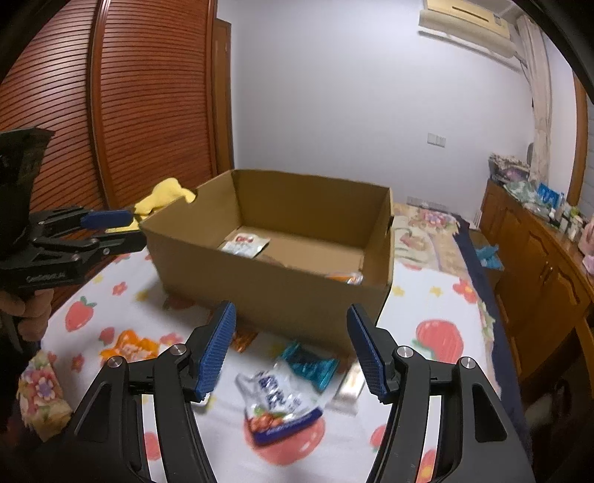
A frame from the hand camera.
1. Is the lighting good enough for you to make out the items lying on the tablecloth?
Yes, the room is lit well enough to make out the items on the tablecloth.
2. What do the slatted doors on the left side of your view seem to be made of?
They seem to be made of reddish-brown wood.
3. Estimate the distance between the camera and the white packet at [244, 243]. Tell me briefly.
The white packet at [244, 243] sits 16.2 inches from the camera.
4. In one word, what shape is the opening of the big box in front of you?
Rectangular
